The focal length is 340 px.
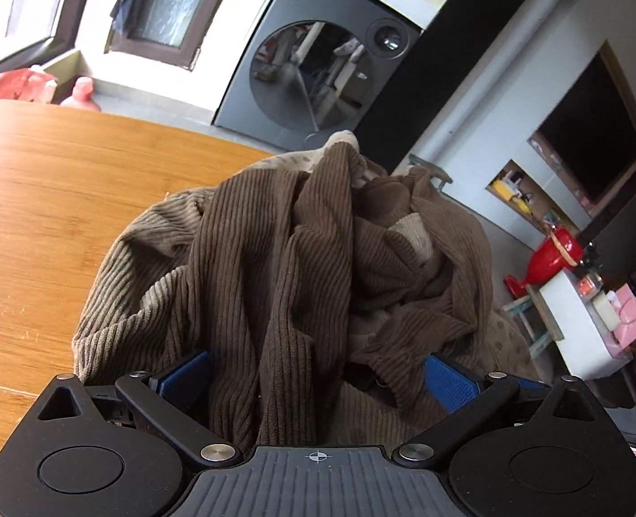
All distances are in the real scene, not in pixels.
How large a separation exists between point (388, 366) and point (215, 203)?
0.12m

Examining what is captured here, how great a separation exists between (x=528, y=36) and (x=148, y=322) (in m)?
2.21

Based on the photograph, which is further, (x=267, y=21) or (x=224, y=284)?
(x=267, y=21)

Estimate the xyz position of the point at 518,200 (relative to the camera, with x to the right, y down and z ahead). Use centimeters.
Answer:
(173.2, -51.9, 252.2)

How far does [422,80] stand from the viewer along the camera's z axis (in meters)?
1.31

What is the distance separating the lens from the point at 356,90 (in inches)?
51.58

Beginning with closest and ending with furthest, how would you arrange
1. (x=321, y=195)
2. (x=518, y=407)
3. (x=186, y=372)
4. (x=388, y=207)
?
(x=518, y=407) → (x=186, y=372) → (x=321, y=195) → (x=388, y=207)

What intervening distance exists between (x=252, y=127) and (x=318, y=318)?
4.522 ft

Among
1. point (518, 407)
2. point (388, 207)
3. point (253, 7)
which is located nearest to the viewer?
point (518, 407)

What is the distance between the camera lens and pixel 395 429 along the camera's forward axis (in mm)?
154

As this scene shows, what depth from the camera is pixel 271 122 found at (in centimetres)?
136.7

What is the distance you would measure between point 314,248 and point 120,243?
0.10m

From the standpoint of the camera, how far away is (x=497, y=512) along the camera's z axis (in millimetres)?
40

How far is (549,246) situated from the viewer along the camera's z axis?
1.55m

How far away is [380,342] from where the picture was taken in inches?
7.12

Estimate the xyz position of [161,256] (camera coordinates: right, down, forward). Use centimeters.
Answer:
(-7.6, -0.2, 15.1)

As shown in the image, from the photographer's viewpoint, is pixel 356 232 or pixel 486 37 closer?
pixel 356 232

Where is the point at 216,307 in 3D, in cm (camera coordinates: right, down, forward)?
(-4.4, 2.1, 14.1)

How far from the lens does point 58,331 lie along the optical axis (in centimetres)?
12.3

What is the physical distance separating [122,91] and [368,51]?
3.486 feet

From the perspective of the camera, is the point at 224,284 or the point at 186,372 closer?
the point at 186,372

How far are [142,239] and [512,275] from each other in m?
2.35

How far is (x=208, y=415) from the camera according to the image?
121 mm
